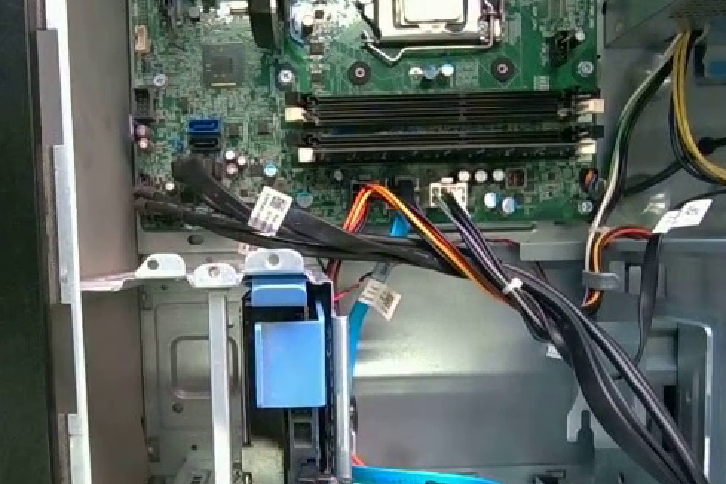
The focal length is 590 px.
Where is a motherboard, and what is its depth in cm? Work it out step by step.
Pixel: (321, 58)
Edges: (132, 73), (597, 73)
Size in pixels = 597 − 132 = 465 px
Physical size ≈ 24.4 cm
Distance from the camera = focal length × physical size ÷ size in pixels = 590 × 24.4 ÷ 465 = 31.0 cm
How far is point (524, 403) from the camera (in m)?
0.337
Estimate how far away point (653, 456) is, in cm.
20.8
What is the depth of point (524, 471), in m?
0.338
